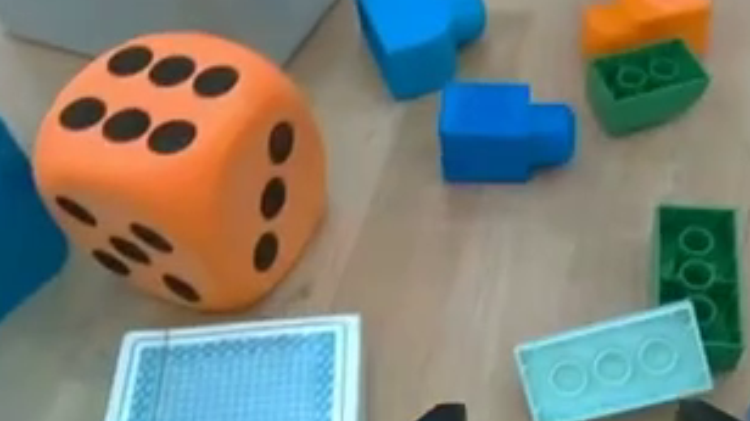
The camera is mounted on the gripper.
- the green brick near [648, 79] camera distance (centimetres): 36
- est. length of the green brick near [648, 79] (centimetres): 6
